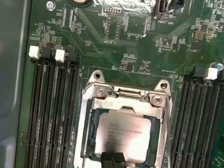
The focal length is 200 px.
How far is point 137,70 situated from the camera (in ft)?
0.555

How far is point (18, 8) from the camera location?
148mm

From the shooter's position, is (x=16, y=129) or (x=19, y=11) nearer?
(x=19, y=11)

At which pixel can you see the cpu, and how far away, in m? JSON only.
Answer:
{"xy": [125, 135], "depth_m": 0.164}

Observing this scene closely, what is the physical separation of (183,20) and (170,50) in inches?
1.04

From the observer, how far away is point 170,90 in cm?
16.9

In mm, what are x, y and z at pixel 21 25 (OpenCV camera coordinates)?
(-73, -47, 156)

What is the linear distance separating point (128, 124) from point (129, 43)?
66 millimetres

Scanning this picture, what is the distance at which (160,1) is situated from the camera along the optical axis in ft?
0.506

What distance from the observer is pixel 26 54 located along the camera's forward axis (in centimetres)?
16.7

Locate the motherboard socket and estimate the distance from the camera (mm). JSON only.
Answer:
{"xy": [91, 127], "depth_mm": 171}

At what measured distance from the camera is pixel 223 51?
169mm

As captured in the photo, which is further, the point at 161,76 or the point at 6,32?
the point at 161,76

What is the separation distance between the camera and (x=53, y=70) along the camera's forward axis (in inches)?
6.43

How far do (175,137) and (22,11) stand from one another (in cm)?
16.4

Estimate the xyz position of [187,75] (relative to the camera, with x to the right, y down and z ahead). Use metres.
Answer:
(0.062, -0.007, 0.167)

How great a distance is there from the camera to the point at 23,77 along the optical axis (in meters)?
0.168

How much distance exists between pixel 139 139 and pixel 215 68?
84 millimetres
